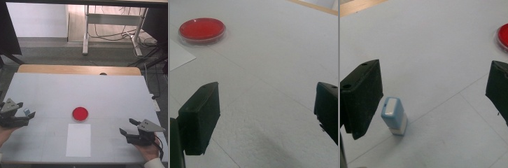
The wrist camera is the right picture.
**I want to know how far pixel (481,24) is from the small blue stamp seen at (395,115).**
Approx. 26.4 cm.

**Could you figure out which of the small blue stamp seen at (395,115) and pixel (481,24) is farther away?**
Pixel (481,24).

**So how far away from us is pixel (474,62) in this picture?**
Approx. 25.0 cm.

**What distance separates pixel (371,90) from the camera?**
Approx. 9.3 cm.

**Please tell me whether pixel (408,57) or pixel (387,100) is farther from the camera.**
Pixel (408,57).

**Tell me how far into the scene pixel (388,85) sits, measured from the camera.**
Approx. 22.9 cm.

**How far is pixel (404,70) from me, looking through this camera?**
Approx. 24.5 cm.

